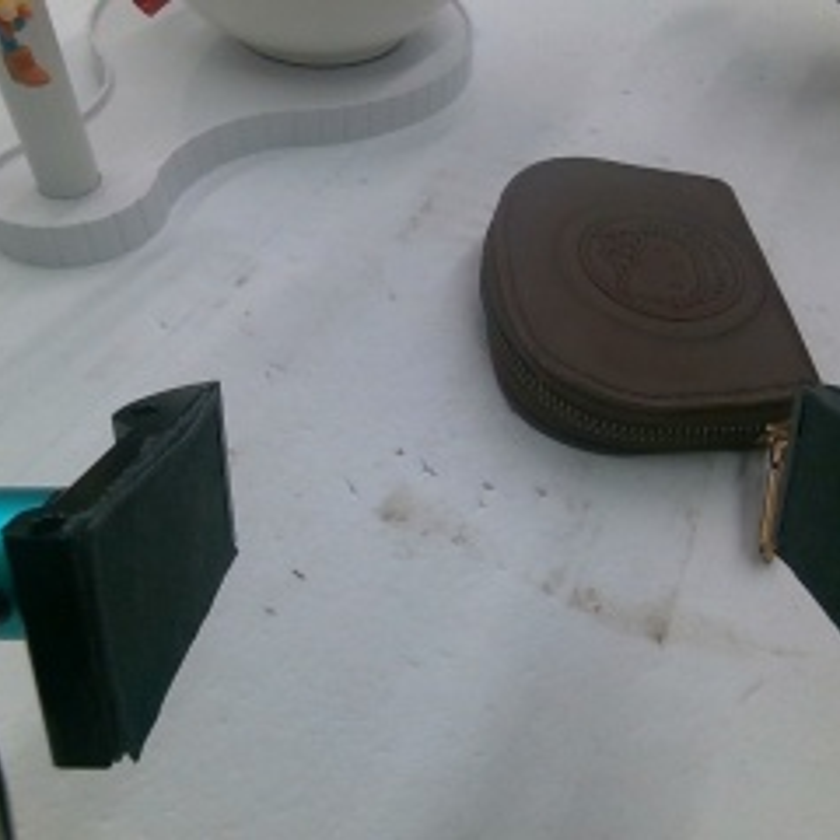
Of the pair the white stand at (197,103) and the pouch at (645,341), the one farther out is the white stand.
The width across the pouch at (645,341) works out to 3.4 inches.
